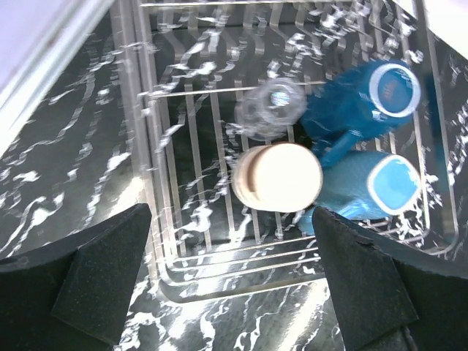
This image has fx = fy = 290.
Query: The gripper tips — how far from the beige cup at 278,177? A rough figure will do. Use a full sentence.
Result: The beige cup at 278,177 lies roughly 12 cm from the fingertips.
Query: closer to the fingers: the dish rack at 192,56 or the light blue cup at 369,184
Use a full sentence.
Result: Of the light blue cup at 369,184 and the dish rack, the fingertips are closer to the light blue cup.
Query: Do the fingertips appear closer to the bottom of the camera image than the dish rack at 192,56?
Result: Yes.
